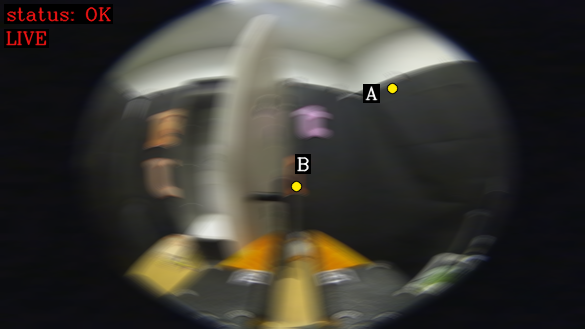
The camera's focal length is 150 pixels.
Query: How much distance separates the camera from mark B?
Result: 107.9 centimetres
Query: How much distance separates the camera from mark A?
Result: 77.6 centimetres
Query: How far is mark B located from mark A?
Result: 113.0 centimetres
